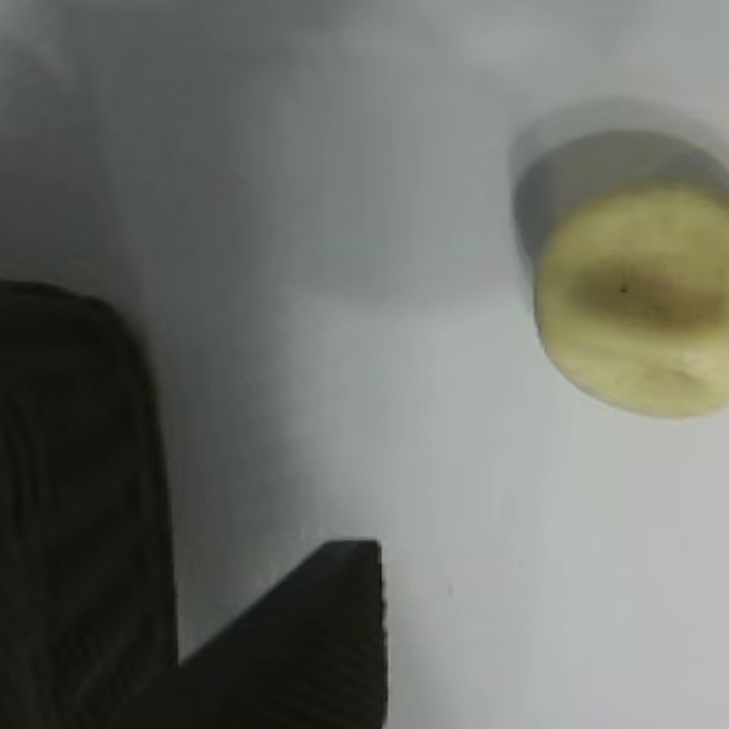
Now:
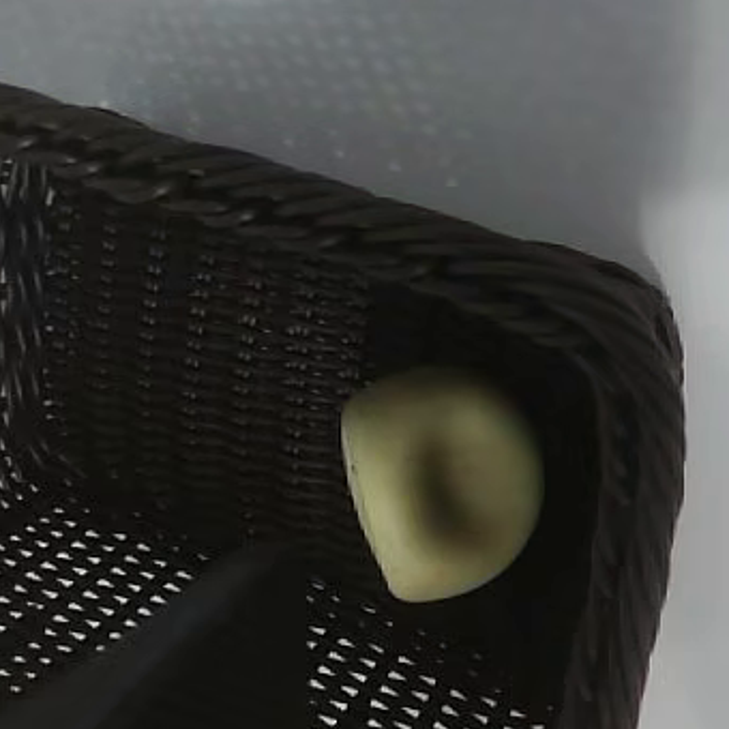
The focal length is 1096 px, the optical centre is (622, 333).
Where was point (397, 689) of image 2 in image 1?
out of view
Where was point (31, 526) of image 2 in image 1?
out of view
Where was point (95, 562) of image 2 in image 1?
out of view
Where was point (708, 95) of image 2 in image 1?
[88, 100]
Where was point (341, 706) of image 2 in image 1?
out of view
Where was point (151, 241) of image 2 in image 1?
out of view
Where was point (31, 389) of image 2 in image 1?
out of view
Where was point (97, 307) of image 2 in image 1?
out of view
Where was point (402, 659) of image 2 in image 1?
out of view
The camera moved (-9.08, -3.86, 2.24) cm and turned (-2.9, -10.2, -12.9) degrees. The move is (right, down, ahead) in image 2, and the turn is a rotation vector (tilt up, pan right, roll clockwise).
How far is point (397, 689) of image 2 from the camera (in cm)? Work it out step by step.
Same point in image 1: out of view, so can't triangulate
Estimated depth: about 32.6 cm
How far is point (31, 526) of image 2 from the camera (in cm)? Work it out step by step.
Same point in image 1: out of view, so can't triangulate
Estimated depth: about 36.6 cm
